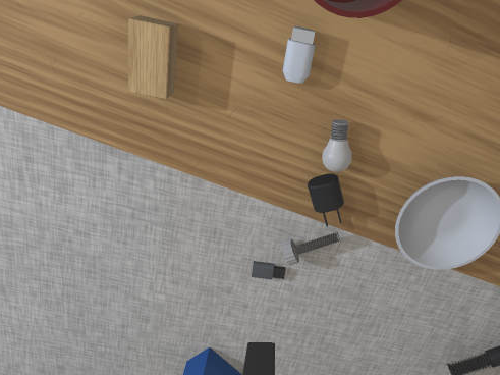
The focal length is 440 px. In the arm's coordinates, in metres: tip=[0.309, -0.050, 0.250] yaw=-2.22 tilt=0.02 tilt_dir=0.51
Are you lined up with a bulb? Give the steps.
Bulb: pixel (337, 148)
Where the gripper would land: (331, 124)
Error right in the picture ≈ 0.004 m
Error up in the picture ≈ -0.013 m
Picture right, in the arm's axes = (cos(yaw), sin(yaw)) = (cos(-2.22), sin(-2.22)) = (-0.605, -0.797)
Picture up, in the arm's axes = (-sin(yaw), cos(yaw)) = (0.797, -0.605)
Move = error right * picture right + error up * picture up = 0.004 * (-0.605, -0.797) + (-0.013) * (0.797, -0.605) = (-0.013, 0.005) m
New position = tip + move = (0.309, -0.050) + (-0.013, 0.005) = (0.296, -0.045) m
Distance to move = sqrt((-0.013)^2 + 0.005^2) = 0.014 m
Lined up (within 0.02 m)? 0.014 < 0.02, so yes
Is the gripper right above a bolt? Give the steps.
Bolt: pixel (304, 247)
Where the gripper would land: (331, 124)
Error right in the picture ≈ -0.018 m
Error up in the picture ≈ -0.112 m
Picture right, in the arm's axes = (cos(yaw), sin(yaw)) = (cos(-2.22), sin(-2.22)) = (-0.605, -0.797)
Picture up, in the arm's axes = (-sin(yaw), cos(yaw)) = (0.797, -0.605)
Move = error right * picture right + error up * picture up = -0.018 * (-0.605, -0.797) + (-0.112) * (0.797, -0.605) = (-0.078, 0.082) m
New position = tip + move = (0.309, -0.050) + (-0.078, 0.082) = (0.231, 0.032) m
Distance to move = sqrt((-0.078)^2 + 0.082^2) = 0.113 m
Lined up (within 0.02 m)? 0.113 >= 0.02, so no
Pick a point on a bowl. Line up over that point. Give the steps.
Bowl: pixel (449, 222)
Where the gripper would land: (331, 124)
Error right in the picture ≈ 0.116 m
Error up in the picture ≈ -0.088 m
Picture right, in the arm's axes = (cos(yaw), sin(yaw)) = (cos(-2.22), sin(-2.22)) = (-0.605, -0.797)
Picture up, in the arm's axes = (-sin(yaw), cos(yaw)) = (0.797, -0.605)
Move = error right * picture right + error up * picture up = 0.116 * (-0.605, -0.797) + (-0.088) * (0.797, -0.605) = (-0.140, -0.039) m
New position = tip + move = (0.309, -0.050) + (-0.140, -0.039) = (0.169, -0.089) m
Distance to move = sqrt((-0.140)^2 + (-0.039)^2) = 0.145 m
Already lined up (within 0.02 m)? 0.145 >= 0.02, so no
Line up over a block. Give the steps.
Block: pixel (152, 56)
Where the gripper would land: (331, 124)
Error right in the picture ≈ -0.137 m
Error up in the picture ≈ 0.054 m
Picture right, in the arm's axes = (cos(yaw), sin(yaw)) = (cos(-2.22), sin(-2.22)) = (-0.605, -0.797)
Picture up, in the arm's axes = (-sin(yaw), cos(yaw)) = (0.797, -0.605)
Move = error right * picture right + error up * picture up = -0.137 * (-0.605, -0.797) + 0.054 * (0.797, -0.605) = (0.126, 0.077) m
New position = tip + move = (0.309, -0.050) + (0.126, 0.077) = (0.435, 0.027) m
Distance to move = sqrt(0.126^2 + 0.077^2) = 0.148 m
Already lined up (within 0.02 m)? 0.148 >= 0.02, so no
